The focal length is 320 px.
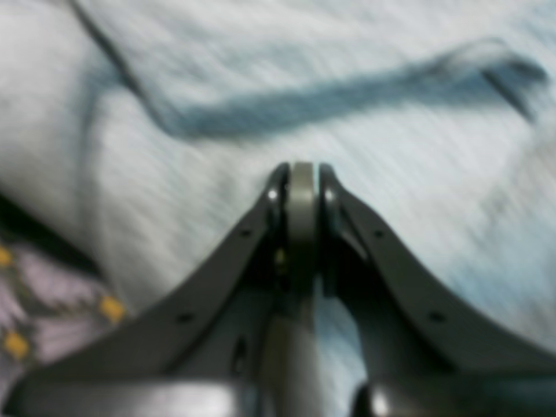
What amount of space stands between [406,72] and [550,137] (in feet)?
0.24

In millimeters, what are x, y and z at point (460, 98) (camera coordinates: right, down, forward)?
(85, -51, 139)

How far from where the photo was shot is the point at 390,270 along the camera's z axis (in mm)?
68

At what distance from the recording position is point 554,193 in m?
0.12

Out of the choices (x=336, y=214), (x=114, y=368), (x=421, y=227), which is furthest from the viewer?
(x=421, y=227)

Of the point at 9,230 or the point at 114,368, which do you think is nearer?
the point at 114,368

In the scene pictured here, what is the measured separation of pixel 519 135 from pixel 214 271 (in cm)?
14.7

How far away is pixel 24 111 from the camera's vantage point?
11.7 cm

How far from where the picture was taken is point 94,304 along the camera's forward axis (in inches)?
4.24

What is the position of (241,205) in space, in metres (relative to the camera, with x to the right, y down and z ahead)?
(-0.013, -0.001, 0.120)

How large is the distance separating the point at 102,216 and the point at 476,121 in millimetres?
156

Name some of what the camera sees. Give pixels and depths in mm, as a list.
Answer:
- fabric (348, 104): 134 mm

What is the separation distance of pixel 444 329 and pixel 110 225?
4.01 inches

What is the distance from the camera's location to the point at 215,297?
65 mm

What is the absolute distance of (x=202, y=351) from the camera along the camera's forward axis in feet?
0.19

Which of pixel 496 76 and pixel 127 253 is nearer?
pixel 127 253

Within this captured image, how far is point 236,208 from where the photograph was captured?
12.0 cm

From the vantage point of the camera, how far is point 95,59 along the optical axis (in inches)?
5.13
